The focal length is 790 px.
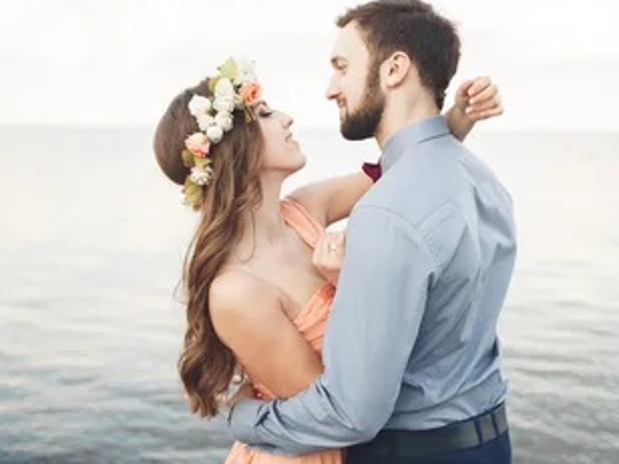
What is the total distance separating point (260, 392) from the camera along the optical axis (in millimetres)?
3112

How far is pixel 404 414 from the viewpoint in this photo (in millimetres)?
2636

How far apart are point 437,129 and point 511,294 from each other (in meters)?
16.2

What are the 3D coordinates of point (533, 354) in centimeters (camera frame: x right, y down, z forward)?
(369, 200, 1297)

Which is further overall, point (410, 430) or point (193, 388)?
point (193, 388)

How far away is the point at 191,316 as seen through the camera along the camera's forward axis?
3.22 meters

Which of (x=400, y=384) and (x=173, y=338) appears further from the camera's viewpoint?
(x=173, y=338)

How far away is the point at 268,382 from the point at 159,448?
667 centimetres

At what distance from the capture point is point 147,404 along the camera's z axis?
416 inches

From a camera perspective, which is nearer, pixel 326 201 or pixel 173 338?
pixel 326 201

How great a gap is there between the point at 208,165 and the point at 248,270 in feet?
1.75

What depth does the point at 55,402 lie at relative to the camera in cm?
1057

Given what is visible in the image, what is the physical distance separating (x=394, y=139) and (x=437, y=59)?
34 cm

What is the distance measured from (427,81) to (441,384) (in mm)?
1058

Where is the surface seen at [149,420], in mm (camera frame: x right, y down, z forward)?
(-1977, 2332, 9980)

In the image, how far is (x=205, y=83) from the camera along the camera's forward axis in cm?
344

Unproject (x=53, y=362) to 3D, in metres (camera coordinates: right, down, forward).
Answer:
(-4.01, 2.03, 12.58)

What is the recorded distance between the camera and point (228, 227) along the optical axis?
3195 mm

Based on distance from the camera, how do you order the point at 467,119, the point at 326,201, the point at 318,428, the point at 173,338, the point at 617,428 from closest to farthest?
the point at 318,428 → the point at 467,119 → the point at 326,201 → the point at 617,428 → the point at 173,338

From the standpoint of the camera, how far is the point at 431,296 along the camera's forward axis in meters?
2.49

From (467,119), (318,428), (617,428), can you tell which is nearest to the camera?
(318,428)

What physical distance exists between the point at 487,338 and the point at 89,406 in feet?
28.4

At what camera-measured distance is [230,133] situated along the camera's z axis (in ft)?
11.0
